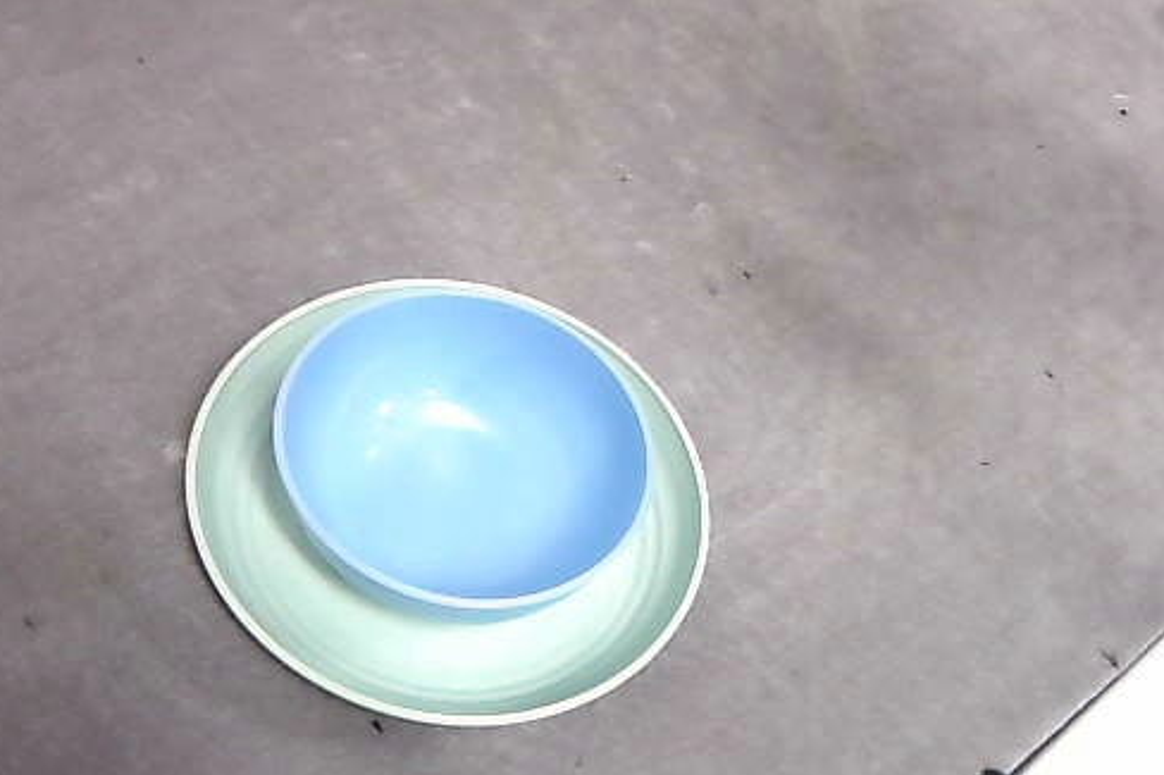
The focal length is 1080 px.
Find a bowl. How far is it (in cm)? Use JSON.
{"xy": [463, 439], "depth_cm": 44.4}
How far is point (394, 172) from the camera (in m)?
0.52
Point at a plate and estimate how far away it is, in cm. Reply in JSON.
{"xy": [416, 666], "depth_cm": 39.2}
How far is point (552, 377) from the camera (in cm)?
44.2
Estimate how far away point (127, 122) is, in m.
0.50
